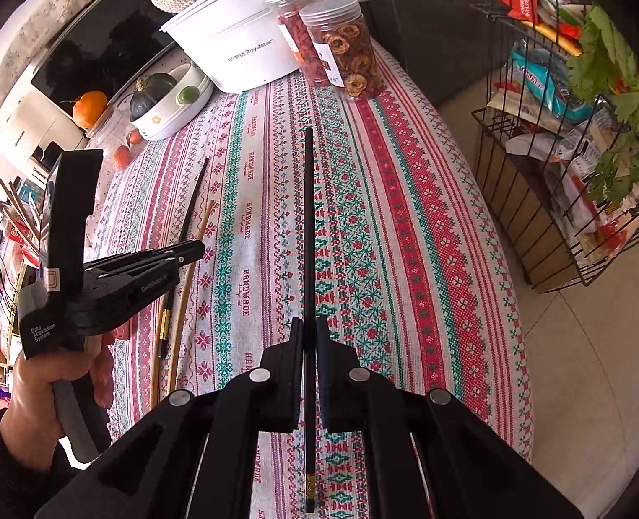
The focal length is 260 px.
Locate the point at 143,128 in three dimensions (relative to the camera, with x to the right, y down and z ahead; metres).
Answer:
(-0.303, -0.230, 0.327)

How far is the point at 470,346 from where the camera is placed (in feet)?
0.448

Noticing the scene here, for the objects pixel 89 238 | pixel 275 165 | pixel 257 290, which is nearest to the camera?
pixel 257 290

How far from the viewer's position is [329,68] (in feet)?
0.711

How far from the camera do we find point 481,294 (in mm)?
146

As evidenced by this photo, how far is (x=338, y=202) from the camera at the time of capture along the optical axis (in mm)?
211

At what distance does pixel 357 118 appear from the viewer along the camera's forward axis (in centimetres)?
24.2

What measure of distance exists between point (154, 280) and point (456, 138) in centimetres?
66.4

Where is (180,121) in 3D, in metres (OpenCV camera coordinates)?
(-0.231, -0.233, 0.342)

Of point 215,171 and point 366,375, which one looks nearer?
point 366,375

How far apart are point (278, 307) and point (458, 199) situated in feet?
0.539

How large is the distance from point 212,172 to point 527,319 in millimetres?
579

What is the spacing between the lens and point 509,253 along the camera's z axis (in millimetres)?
398

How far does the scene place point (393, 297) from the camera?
0.170 m

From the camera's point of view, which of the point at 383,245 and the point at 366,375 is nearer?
the point at 366,375

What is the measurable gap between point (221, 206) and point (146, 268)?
136 millimetres

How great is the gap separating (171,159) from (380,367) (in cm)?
40.3

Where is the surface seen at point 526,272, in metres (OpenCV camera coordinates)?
(0.394, 0.024, 0.375)

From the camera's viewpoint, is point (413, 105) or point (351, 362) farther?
point (413, 105)

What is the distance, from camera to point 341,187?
0.711 ft

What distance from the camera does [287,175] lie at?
0.244 m

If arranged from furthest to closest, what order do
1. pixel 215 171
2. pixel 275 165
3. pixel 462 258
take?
pixel 215 171 > pixel 275 165 > pixel 462 258

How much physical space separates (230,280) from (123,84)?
584 millimetres
